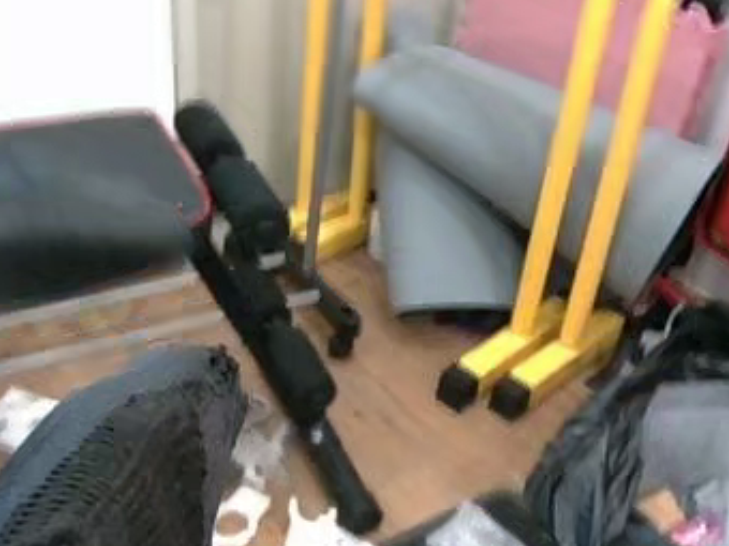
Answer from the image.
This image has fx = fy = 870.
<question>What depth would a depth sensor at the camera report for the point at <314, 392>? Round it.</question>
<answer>102 cm</answer>
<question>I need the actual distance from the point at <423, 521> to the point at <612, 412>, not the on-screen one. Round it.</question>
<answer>31 cm</answer>
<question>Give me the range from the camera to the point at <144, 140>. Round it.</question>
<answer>98 cm</answer>
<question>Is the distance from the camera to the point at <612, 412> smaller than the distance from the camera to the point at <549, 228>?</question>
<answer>Yes</answer>
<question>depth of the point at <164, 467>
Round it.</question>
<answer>8 cm</answer>
